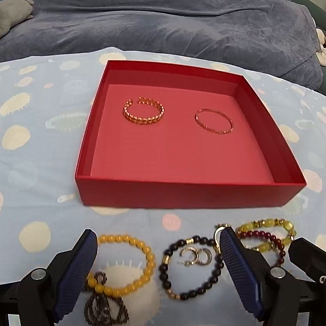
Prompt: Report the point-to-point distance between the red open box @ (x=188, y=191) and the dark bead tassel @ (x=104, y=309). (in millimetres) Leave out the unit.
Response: 129

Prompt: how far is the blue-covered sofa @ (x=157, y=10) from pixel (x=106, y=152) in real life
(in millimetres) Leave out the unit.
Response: 1131

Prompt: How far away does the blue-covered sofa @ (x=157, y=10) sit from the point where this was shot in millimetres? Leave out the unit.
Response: 989

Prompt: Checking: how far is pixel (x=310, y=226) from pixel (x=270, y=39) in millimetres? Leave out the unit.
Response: 1152

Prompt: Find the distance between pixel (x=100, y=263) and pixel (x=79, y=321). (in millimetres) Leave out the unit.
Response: 59

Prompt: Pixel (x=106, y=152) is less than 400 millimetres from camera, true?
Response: Yes

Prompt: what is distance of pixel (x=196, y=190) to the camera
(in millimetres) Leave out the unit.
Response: 189

